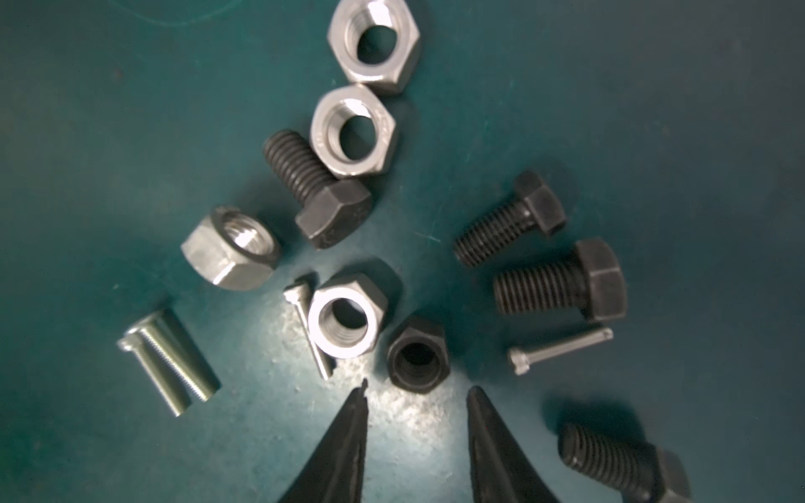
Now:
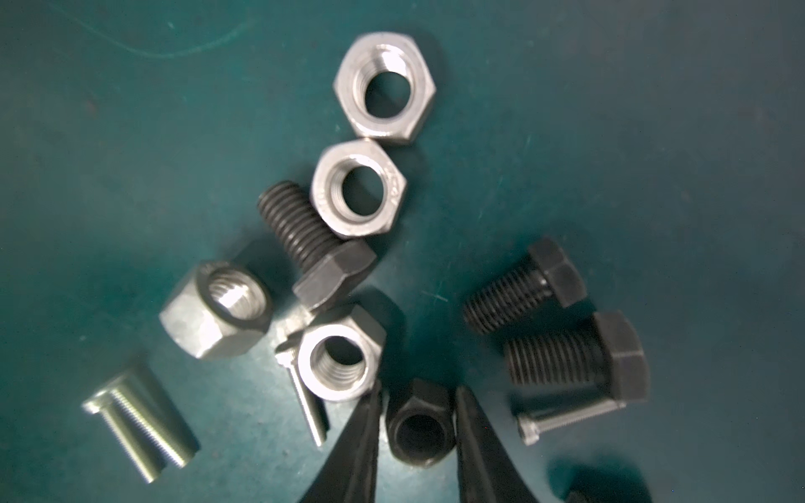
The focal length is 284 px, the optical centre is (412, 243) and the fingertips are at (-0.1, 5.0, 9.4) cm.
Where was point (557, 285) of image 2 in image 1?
[536, 210]
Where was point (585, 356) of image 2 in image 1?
[567, 281]
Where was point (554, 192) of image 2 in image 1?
[536, 133]
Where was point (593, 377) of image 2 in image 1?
[575, 301]
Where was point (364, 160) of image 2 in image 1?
[357, 106]
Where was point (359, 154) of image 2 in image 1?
[352, 98]
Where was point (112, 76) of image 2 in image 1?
[136, 47]
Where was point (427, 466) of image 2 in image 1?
[425, 391]
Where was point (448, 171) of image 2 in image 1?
[436, 117]
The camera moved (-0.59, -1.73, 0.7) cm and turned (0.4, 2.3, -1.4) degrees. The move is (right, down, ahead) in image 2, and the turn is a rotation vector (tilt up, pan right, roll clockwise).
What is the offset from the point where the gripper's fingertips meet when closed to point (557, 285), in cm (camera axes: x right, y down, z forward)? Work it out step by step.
In image 1: (536, 210)
Lens distortion: small, but non-square pixels can throw off triangulation
Depth by eye ≈ 7.4 cm
Right of the camera = (x − centre x) × depth ÷ focal length = (557 − 412) × 7.4 ÷ 284 = 3.8 cm
Down from the camera = (y − centre y) × depth ÷ focal length = (285 − 243) × 7.4 ÷ 284 = 1.1 cm
Offset = (right, down, depth) − fingertips = (3.8, 1.1, 7.4) − (-0.1, 5.0, 9.4) = (3.9, -3.9, -2.0) cm
Between the fingers? no
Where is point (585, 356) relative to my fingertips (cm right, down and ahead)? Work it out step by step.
In image 1: (567, 281)
Lens distortion: small
With the camera's turn undone = (567, 281) rotated by (-0.4, -2.3, 1.4) degrees = (552, 286)
Parallax in y = 286 − 356 = -70 px
Pixels from centre = 286 − 243 = 43 px
Depth = (focal length × move down − pixels from centre × move ahead) ÷ parallax = (284 × (-1.73) − 43 × 0.7) ÷ (-70) = (-491.32 − 30.1) ÷ (-70) = -521.42 ÷ (-70) = 7.4 cm
Right of the camera ≈ 4.5 cm
Down from the camera ≈ 2.8 cm
Offset = (right, down, depth) − fingertips = (4.5, 2.8, 7.4) − (-0.1, 5.0, 9.4) = (4.6, -2.2, -2.0) cm
Between the fingers? no
